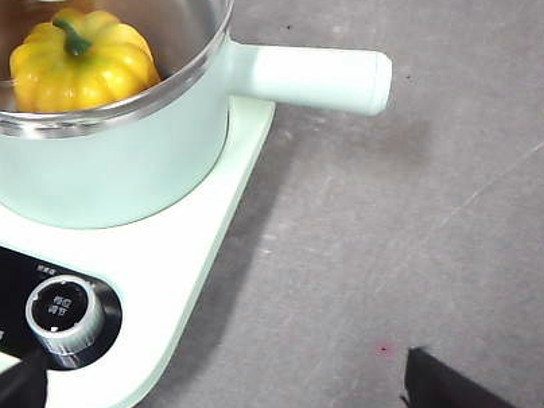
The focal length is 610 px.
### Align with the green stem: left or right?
left

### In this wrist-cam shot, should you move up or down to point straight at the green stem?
up

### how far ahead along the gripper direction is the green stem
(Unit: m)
0.234 m

